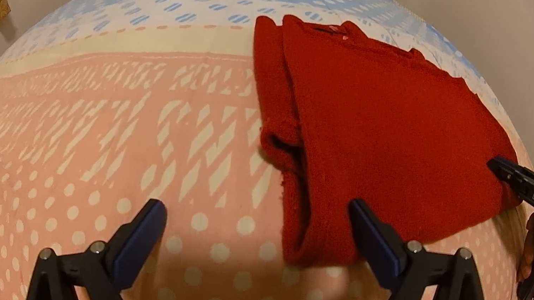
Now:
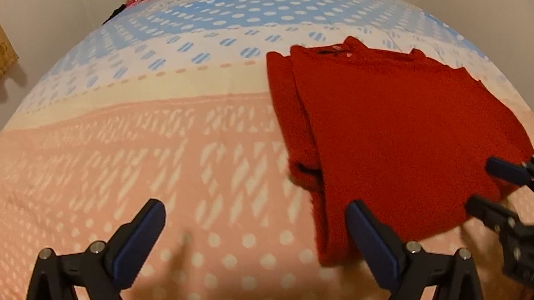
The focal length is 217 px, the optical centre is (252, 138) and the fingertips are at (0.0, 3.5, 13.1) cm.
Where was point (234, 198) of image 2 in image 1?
[189, 167]
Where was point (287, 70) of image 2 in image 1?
[276, 38]
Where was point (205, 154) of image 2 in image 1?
[165, 111]
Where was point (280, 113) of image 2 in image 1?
[260, 78]
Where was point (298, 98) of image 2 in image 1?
[284, 66]
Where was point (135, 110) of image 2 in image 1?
[104, 60]
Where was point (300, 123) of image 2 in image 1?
[282, 92]
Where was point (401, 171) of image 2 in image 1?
[392, 164]
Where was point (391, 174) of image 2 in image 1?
[381, 165]
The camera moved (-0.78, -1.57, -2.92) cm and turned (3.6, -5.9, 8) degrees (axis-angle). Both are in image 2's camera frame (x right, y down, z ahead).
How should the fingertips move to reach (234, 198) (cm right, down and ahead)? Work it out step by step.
In image 1: (189, 167)
Lens distortion: small
Corrected for the turn = (189, 167) rotated by (-3.6, 5.9, -8) degrees = (217, 187)
Parallax in x = 217 − 234 = -17 px
Pixels from centre = 217 − 252 = -35 px
Depth = (focal length × move right − pixels from centre × move ahead) ÷ parallax = (217 × (-0.78) − (-35) × (-2.92)) ÷ (-17) = (-169.26 − 102.2) ÷ (-17) = -271.46 ÷ (-17) = 16.0 cm
Right of the camera = (x − centre x) × depth ÷ focal length = (234 − 252) × 16.0 ÷ 217 = -1.3 cm
Down from the camera = (y − centre y) × depth ÷ focal length = (198 − 138) × 16.0 ÷ 217 = 4.4 cm
From the fingertips = (right, down, depth) − fingertips = (-1.3, 4.4, 16.0) − (0.0, 3.5, 13.1) = (-1.3, 0.9, 2.9) cm
Is that point where the fingertips would close? no
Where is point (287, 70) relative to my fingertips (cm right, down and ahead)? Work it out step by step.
In image 1: (276, 38)
Lens distortion: too large to triangulate
Depth ≈ 22.8 cm
Right of the camera ≈ 3.8 cm
Down from the camera ≈ -7.5 cm
From the fingertips = (right, down, depth) − fingertips = (3.8, -7.5, 22.8) − (0.0, 3.5, 13.1) = (3.8, -11.0, 9.7) cm
Is that point where the fingertips would close? no
